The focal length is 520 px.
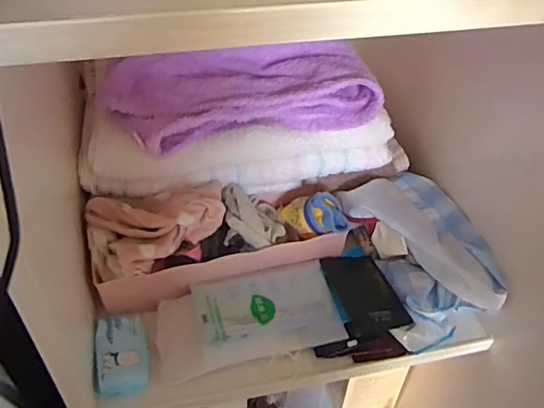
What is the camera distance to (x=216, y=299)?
52.4 centimetres

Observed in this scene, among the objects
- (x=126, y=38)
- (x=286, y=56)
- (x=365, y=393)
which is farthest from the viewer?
(x=365, y=393)

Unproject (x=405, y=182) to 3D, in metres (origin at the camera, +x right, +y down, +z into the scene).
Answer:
(0.156, -0.025, 0.608)

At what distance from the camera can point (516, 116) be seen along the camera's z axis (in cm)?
51.5

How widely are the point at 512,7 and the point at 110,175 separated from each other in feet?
1.298

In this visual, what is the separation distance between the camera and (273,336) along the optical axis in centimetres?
51.0

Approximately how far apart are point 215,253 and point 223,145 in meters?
0.114

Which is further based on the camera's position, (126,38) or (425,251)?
(425,251)

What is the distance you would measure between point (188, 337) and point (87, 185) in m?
0.187

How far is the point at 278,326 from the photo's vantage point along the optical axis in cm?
51.6

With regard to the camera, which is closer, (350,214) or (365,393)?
(350,214)

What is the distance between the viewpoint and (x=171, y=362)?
1.614 feet

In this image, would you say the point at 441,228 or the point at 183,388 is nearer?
the point at 183,388

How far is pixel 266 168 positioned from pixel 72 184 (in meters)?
0.202

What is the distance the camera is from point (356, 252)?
2.008 feet

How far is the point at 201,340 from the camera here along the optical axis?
0.492 m

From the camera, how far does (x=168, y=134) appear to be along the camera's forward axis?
51.4cm

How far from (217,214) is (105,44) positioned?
291 millimetres

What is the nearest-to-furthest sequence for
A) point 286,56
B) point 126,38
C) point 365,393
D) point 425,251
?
point 126,38 < point 425,251 < point 286,56 < point 365,393

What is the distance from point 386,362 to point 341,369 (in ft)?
0.148

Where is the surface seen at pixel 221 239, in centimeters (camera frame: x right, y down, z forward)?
(-5.3, 3.7, 54.8)

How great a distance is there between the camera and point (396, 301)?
0.553 metres

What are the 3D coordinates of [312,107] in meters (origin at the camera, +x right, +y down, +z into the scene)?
(0.043, -0.101, 0.549)
